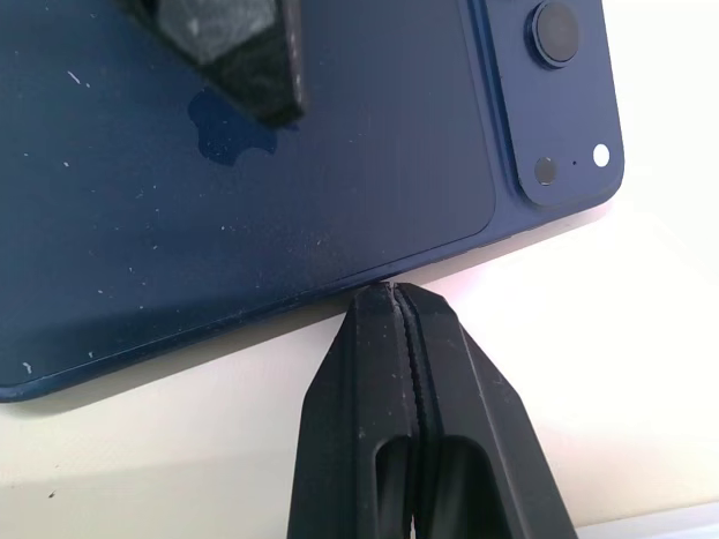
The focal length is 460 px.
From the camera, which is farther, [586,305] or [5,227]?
[586,305]

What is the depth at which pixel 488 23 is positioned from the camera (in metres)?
0.112

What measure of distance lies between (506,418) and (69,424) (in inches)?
3.22

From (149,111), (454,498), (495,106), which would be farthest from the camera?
(495,106)

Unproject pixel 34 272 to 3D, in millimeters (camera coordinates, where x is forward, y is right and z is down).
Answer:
(74, -55, 1)

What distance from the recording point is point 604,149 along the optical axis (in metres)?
0.129

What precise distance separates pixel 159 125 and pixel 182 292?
31mm

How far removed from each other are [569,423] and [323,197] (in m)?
0.095

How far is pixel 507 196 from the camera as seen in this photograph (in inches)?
4.51

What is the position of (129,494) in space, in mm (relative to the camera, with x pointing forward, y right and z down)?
(88, -45, 44)

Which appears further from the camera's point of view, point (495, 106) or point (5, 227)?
point (495, 106)

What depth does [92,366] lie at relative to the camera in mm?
76

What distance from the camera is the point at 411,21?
0.104 metres

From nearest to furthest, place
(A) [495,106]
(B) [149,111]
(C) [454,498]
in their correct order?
(C) [454,498], (B) [149,111], (A) [495,106]

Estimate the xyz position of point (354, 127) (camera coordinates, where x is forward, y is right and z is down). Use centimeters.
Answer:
(9.9, -0.1, -3.1)

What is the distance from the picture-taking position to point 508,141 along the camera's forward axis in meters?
0.116

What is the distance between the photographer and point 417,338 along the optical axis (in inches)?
2.85

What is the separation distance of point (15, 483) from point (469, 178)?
0.373 ft

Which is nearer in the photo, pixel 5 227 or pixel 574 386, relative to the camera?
pixel 5 227

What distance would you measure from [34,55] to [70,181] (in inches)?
0.84

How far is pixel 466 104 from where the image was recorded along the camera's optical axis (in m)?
0.112

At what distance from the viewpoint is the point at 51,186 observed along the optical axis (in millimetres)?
76

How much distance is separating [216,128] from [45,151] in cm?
2.9
